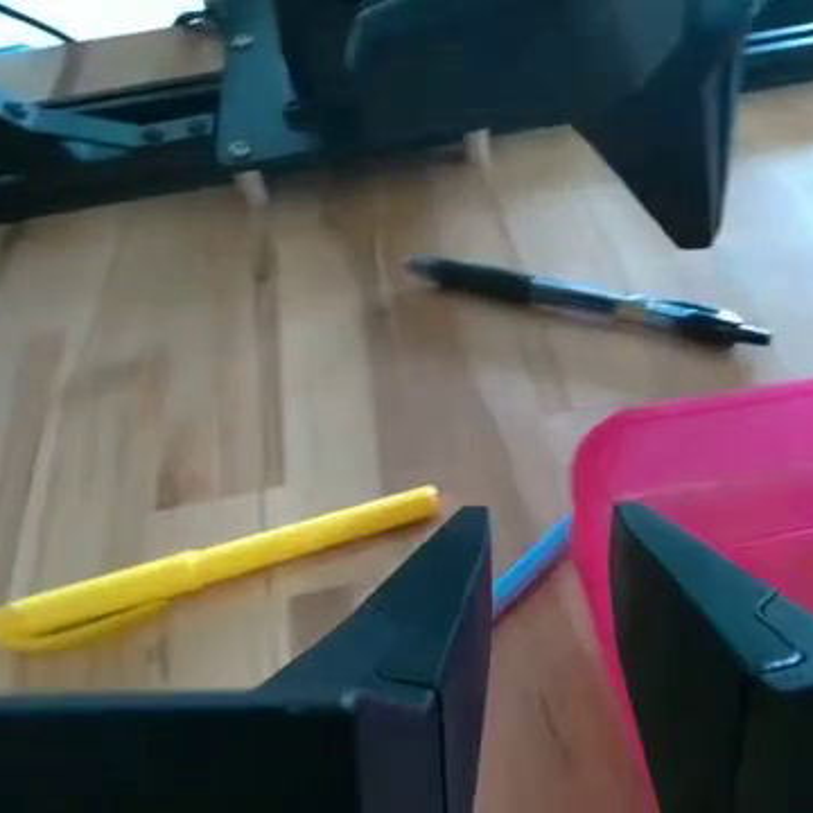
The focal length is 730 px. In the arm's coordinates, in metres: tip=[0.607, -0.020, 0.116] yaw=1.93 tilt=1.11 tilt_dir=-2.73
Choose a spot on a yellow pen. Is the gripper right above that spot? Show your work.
Yellow pen: pixel (215, 565)
Where the gripper would land: (562, 760)
Gap right in the picture: about -0.100 m
Gap up in the picture: about 0.055 m
Picture right, in the arm's axes = (cos(yaw), sin(yaw)) = (cos(1.93), sin(1.93)) = (-0.352, 0.936)
Picture up, in the arm's axes = (-sin(yaw), cos(yaw)) = (-0.936, -0.352)
Move = gap right * picture right + gap up * picture up = -0.100 * (-0.352, 0.936) + 0.055 * (-0.936, -0.352) = (-0.016, -0.113) m
Goal = tip + move = (0.607, -0.020) + (-0.016, -0.113) = (0.591, -0.133) m
Distance to move = sqrt((-0.016)^2 + (-0.113)^2) = 0.114 m
Lined up (within 0.02 m)? 0.114 >= 0.02, so no
